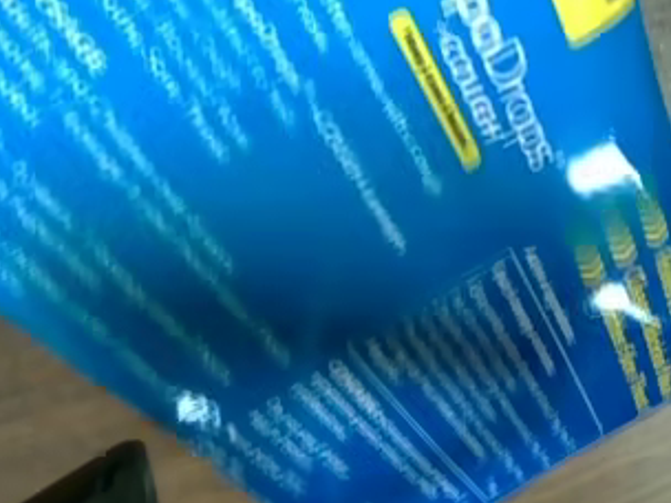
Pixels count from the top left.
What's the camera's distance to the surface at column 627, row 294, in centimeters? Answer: 10 centimeters
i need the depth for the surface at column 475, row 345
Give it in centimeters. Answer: 9 centimeters
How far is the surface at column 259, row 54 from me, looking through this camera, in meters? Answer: 0.07 meters
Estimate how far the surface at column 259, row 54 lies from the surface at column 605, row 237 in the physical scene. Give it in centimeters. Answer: 5 centimeters
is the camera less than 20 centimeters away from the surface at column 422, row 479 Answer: yes
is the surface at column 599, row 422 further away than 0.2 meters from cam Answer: no
